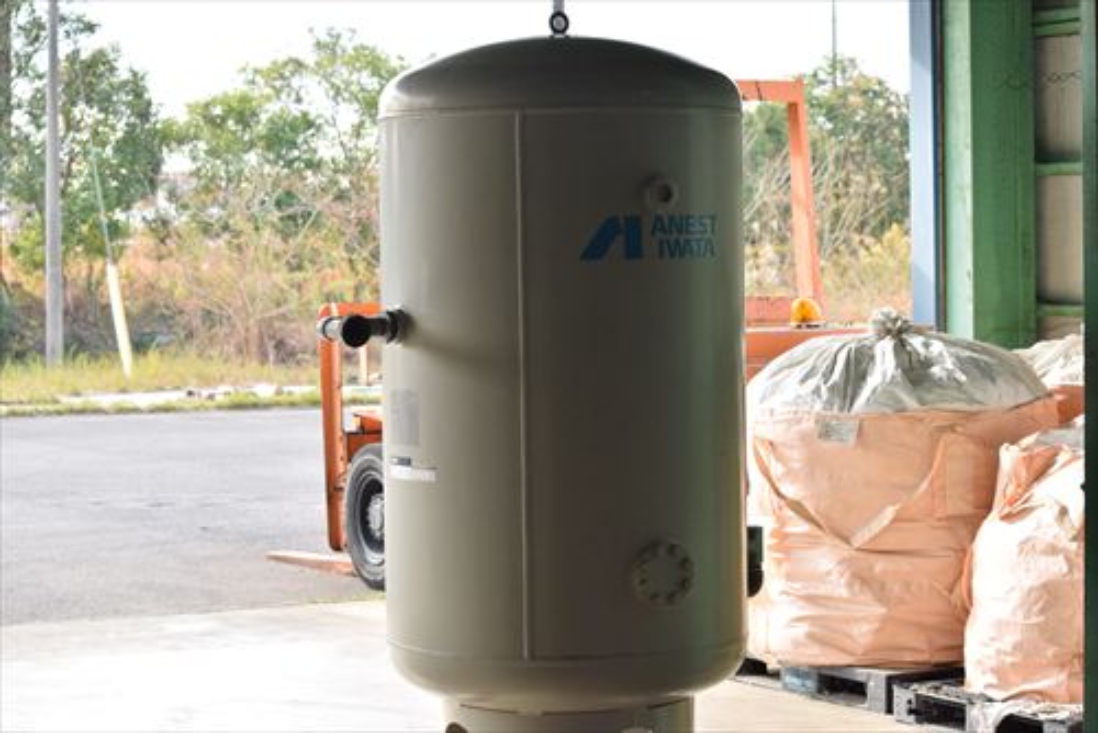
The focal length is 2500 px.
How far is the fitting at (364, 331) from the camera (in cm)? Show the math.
Endpoints: (319, 334), (411, 324)
Real span ≈ 25.0 cm
Span in pixels = √((411 - 319)² + (334 - 324)²) = 93 px
Depth = focal length × real span / span in pixels = 2500 × 25.0 / 93 = 672.0 cm
